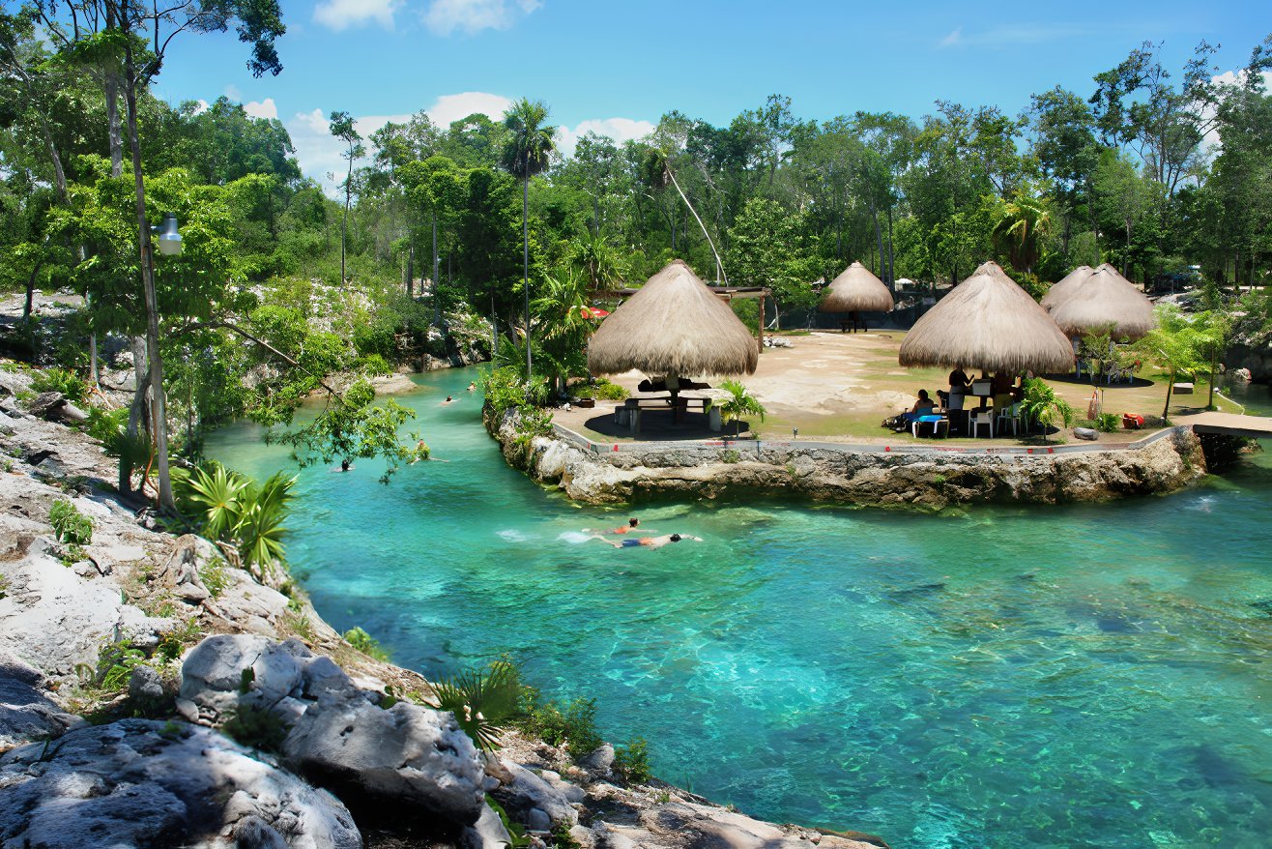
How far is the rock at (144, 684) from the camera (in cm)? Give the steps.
Opposite edges: (146, 665), (146, 703)
Actual size ≈ 27.8 cm
Size in the image = 703 − 665 = 38 px
Focal length ≈ 900 px
Distance from the camera = focal length × actual size / size in the image = 900 × 27.8 / 38 = 658.4 cm
